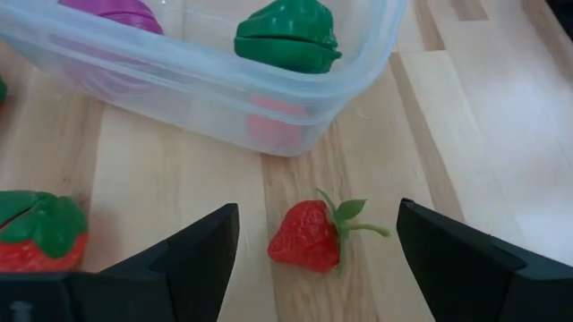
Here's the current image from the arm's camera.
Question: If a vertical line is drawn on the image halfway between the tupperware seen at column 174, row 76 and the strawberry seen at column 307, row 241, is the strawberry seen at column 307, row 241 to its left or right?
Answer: right

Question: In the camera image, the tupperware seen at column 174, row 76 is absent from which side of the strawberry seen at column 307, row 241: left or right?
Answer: right

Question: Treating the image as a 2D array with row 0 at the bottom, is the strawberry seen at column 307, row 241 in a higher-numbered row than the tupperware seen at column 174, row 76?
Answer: no

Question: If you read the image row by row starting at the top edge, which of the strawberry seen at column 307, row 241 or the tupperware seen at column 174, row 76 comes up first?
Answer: the tupperware

